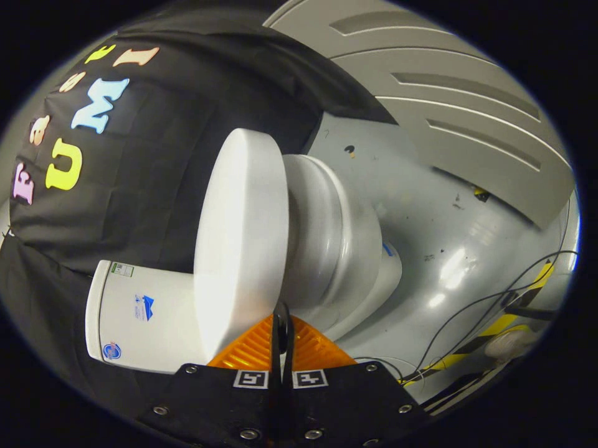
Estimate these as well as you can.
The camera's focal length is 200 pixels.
Query: How far back from the lens is the spot at (295, 98)?
A. 3834 millimetres
B. 1921 millimetres
C. 963 millimetres
Result: C
Query: Distance from camera: which is greater, the spot at (200, 94) or the spot at (391, 214)?
A. the spot at (200, 94)
B. the spot at (391, 214)
Result: A
Query: In terms of distance from the camera, does the spot at (428, 216) exceed the spot at (200, 199)?
A. Yes
B. No
Result: B
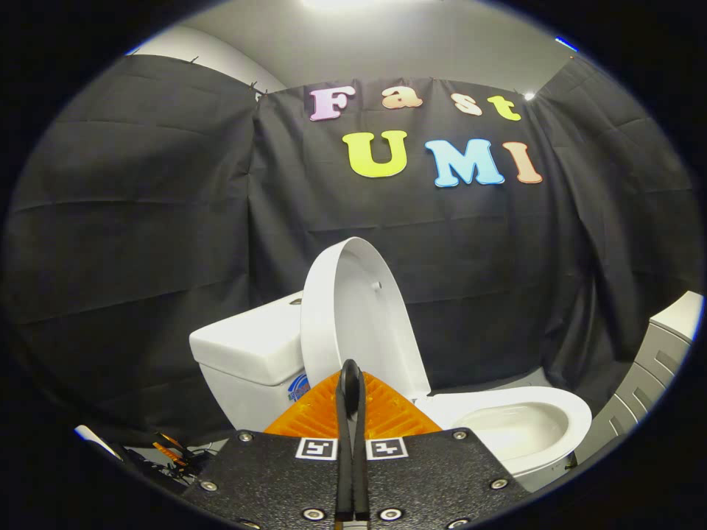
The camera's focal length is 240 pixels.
Query: How far back from the lens is the spot at (303, 432)?
A. 137 millimetres
B. 247 millimetres
C. 76 millimetres
D. 446 millimetres
Result: C
Query: Distance from camera: which is greater, the spot at (205, 205) or the spot at (530, 290)?
A. the spot at (205, 205)
B. the spot at (530, 290)
Result: B
Query: In terms of distance from the camera, does the spot at (406, 229) exceed the spot at (219, 242)?
A. No
B. Yes
Result: B
